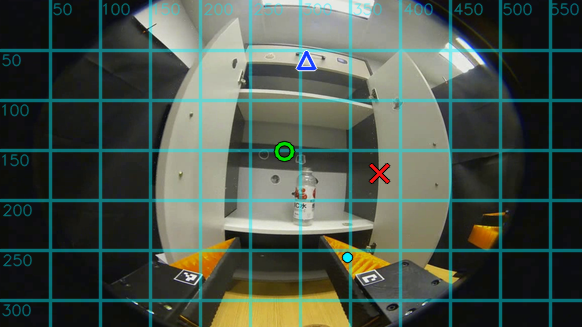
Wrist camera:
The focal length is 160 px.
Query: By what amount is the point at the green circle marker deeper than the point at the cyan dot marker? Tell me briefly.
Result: Depth difference is 57.1 centimetres.
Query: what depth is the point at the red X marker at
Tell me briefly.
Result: It's about 44.9 centimetres away.
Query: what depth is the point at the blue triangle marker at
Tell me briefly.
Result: 47.9 centimetres, roughly.
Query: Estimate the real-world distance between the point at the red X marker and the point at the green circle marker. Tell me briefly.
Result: Around 38.6 centimetres.
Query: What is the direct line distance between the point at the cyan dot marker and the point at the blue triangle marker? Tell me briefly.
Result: 63.9 centimetres
